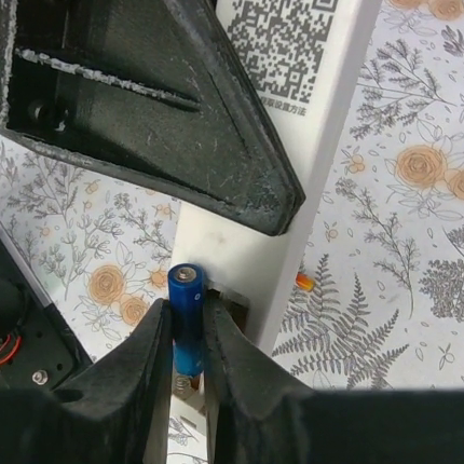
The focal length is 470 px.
1. How far forward, along the gripper's axis, is the QR label at pixel (289, 30) from the tips of the jaws (inches)?
Something like 1.0 inches.
2. Is the gap between the fingertips and the blue battery at pixel (185, 287) smaller than 2 inches? Write 1 for yes and 0 for no.
1
3. Is the QR label at pixel (289, 30) on the gripper's line, within 2 inches? Write 1 for yes and 0 for no.
0
